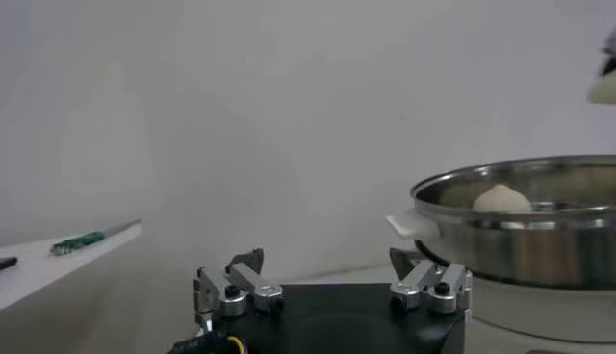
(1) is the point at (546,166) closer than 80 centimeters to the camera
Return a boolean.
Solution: True
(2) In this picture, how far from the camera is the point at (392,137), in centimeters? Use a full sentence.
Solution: The estimated depth of the point at (392,137) from the camera is 68.8 centimeters.
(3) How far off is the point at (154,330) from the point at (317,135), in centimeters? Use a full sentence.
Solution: Taking depth into account, the point at (317,135) and the point at (154,330) are 58.0 centimeters apart.
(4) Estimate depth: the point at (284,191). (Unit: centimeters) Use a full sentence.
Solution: From the lens, the point at (284,191) is about 69.3 centimeters away.
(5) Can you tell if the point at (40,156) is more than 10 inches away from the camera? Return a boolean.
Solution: True
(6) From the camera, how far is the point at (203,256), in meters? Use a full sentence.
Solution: Measured from the camera, the point at (203,256) is 0.704 meters away.
